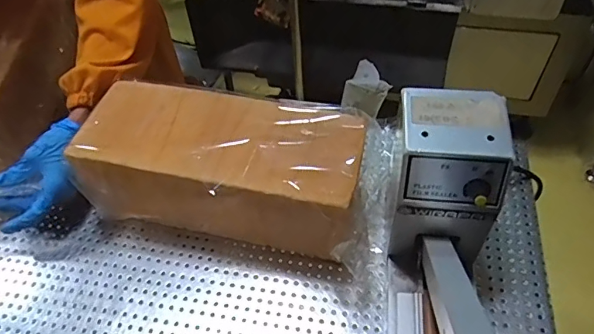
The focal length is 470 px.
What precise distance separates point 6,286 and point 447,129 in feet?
1.870

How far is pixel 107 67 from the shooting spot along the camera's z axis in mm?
625

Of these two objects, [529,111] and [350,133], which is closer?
[350,133]

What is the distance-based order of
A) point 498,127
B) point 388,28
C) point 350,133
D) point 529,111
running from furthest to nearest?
point 529,111, point 388,28, point 350,133, point 498,127

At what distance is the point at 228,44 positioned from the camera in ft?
5.296

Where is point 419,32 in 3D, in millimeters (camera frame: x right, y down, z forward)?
(398, -437, 1525)

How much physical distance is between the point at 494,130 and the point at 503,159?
0.033m

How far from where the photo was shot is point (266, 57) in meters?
1.679

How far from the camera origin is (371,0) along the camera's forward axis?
4.536 ft

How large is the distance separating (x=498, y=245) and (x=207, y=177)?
0.374 m

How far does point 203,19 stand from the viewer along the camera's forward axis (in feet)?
5.022

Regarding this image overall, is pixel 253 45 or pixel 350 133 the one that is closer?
pixel 350 133

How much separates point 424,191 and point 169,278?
33.4 centimetres

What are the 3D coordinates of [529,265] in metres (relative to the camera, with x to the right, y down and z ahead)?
(0.285, 0.121, 0.576)

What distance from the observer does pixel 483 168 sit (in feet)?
1.467

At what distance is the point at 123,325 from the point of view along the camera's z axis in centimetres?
55.6

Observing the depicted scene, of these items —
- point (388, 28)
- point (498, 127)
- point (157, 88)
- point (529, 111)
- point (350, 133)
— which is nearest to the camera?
point (498, 127)

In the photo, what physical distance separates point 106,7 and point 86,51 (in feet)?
0.220

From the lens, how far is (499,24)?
4.515 feet

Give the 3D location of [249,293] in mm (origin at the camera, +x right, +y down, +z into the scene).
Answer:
(-59, 156, 579)

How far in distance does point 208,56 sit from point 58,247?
1091mm

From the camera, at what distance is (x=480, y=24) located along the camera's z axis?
1406 mm
